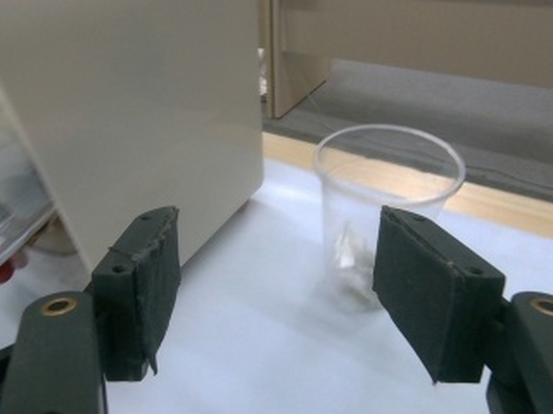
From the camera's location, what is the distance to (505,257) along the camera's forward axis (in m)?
0.268

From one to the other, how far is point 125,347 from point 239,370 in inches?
5.82

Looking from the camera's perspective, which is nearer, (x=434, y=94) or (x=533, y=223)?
(x=533, y=223)

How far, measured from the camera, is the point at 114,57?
0.143 m

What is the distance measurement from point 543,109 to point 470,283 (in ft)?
7.154

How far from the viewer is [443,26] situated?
1.273 metres

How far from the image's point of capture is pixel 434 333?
3.08 inches

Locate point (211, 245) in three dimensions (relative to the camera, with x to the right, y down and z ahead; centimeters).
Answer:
(-4.9, 2.9, 27.6)

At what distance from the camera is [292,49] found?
5.102 feet

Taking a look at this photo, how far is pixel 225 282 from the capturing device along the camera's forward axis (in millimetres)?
250

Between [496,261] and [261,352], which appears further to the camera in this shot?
[496,261]

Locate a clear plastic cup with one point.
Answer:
(349, 218)

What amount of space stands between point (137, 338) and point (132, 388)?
153mm

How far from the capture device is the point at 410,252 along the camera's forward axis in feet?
0.283

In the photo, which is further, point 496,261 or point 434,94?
point 434,94

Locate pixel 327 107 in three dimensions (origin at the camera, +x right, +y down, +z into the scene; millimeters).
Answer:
(248, -493, 1893)

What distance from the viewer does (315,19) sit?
144.0cm
